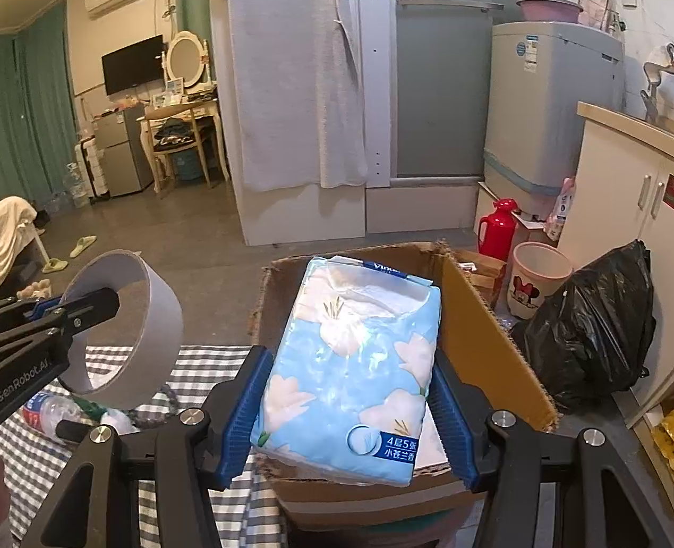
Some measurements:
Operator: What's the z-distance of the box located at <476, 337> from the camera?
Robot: approximately 32.7 cm
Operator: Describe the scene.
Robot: A gripper holds a light blue floral packet above an open box in a home interior. Another gripper on the left holds a roll of tape near a checkered cloth. Behind them are a washing machine, a curtain, a vanity with a mirror and a wall-mounted TV.
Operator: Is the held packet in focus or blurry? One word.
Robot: Focused
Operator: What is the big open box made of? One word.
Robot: Cardboard
